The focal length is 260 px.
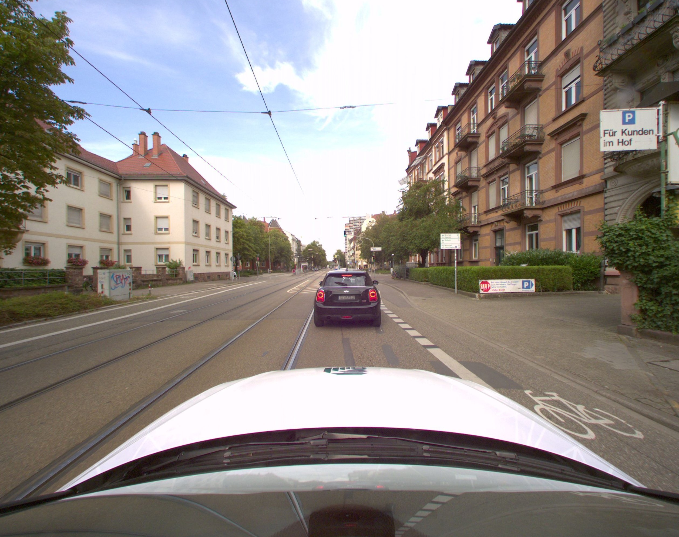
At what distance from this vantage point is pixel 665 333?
4.56m

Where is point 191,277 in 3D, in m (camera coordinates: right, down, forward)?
(-14.50, 0.92, 25.75)

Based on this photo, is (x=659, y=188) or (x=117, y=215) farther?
(x=117, y=215)

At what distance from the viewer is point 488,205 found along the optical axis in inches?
779

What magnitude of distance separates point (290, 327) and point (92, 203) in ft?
84.6

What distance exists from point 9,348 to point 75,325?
89.8 inches

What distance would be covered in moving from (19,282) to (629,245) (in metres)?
21.8

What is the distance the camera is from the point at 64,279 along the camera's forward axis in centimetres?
1451

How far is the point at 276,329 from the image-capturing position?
6.60m

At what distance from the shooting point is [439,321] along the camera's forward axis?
7310 millimetres

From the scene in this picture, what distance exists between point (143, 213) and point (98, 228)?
140 inches

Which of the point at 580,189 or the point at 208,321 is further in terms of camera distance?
the point at 580,189

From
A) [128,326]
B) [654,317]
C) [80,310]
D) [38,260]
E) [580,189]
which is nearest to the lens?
[654,317]

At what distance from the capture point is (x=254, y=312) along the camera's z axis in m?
9.19

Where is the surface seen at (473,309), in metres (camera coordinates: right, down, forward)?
(4.61, 1.38, 8.99)

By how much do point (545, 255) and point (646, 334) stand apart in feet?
31.2

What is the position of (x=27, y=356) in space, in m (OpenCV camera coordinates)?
(-5.72, 1.59, 4.85)

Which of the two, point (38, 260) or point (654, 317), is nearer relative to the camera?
point (654, 317)

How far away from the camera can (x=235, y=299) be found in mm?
13662

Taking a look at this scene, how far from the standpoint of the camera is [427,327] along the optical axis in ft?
21.8

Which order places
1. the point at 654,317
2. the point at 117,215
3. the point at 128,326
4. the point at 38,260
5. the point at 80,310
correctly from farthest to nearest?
the point at 117,215
the point at 38,260
the point at 80,310
the point at 128,326
the point at 654,317

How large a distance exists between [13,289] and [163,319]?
9.53 meters

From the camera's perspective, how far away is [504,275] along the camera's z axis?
11.1m
